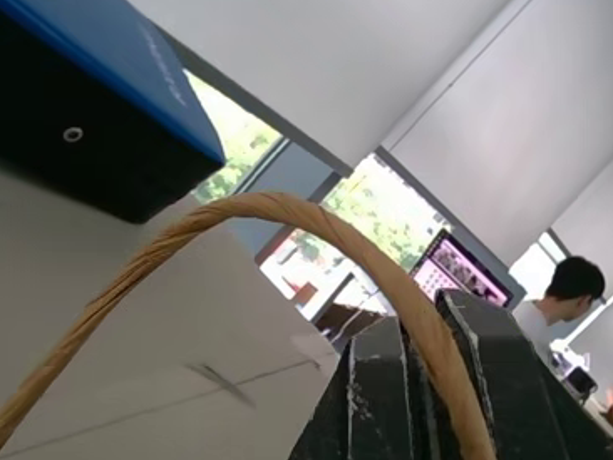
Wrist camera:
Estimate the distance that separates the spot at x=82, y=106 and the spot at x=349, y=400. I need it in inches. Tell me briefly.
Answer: As the crow flies, the spot at x=82, y=106 to the spot at x=349, y=400 is 17.4 in.
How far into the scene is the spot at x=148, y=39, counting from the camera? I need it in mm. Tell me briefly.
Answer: From where the picture was taken, the spot at x=148, y=39 is about 604 mm away.
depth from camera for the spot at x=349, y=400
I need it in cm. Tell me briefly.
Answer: In this image, the depth of the spot at x=349, y=400 is roughly 6.7 cm.
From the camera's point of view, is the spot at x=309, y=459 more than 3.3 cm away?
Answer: yes
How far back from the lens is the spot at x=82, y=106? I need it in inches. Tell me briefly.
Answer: The spot at x=82, y=106 has a depth from the camera of 18.5 in.
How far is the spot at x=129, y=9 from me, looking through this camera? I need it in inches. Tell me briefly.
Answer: The spot at x=129, y=9 is at a depth of 24.1 in.
